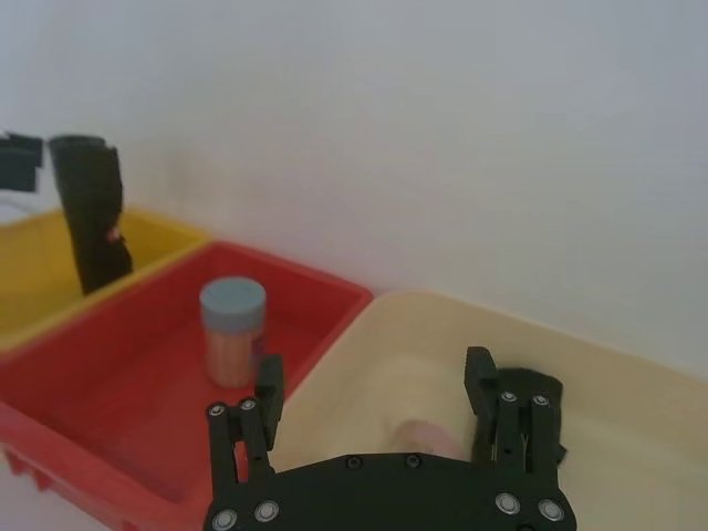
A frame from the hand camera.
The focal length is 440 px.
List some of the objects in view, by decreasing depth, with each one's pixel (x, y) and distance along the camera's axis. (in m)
1. yellow plastic bin: [40, 287], 0.448 m
2. black object: [87, 178], 0.362 m
3. beige plastic bin: [635, 430], 0.355 m
4. pink object: [412, 436], 0.345 m
5. pink object: [230, 361], 0.343 m
6. red plastic bin: [105, 412], 0.326 m
7. clear jar with gray lid: [233, 308], 0.326 m
8. black object: [21, 156], 0.192 m
9. black object: [510, 481], 0.091 m

